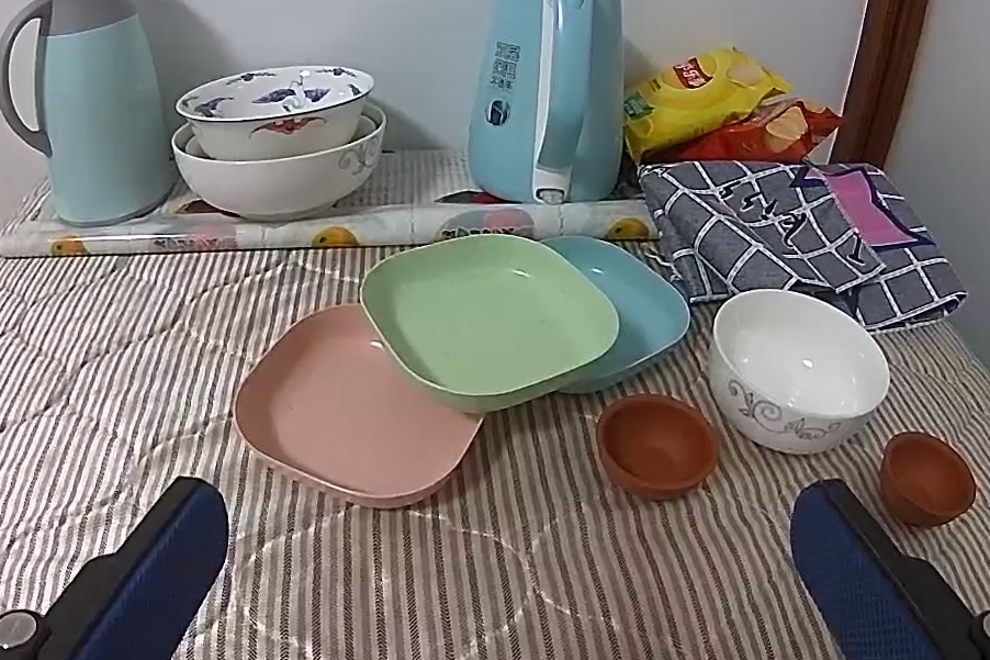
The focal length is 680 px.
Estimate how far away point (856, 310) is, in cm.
51.4
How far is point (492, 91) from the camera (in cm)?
57.3
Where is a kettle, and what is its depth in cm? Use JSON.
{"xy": [543, 130], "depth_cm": 54.6}
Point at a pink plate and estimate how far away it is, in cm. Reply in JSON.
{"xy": [330, 412], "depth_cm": 39.6}
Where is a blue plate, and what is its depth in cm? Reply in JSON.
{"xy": [653, 313], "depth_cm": 48.1}
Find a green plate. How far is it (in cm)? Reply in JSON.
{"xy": [488, 317], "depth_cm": 43.5}
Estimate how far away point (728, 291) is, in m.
0.513
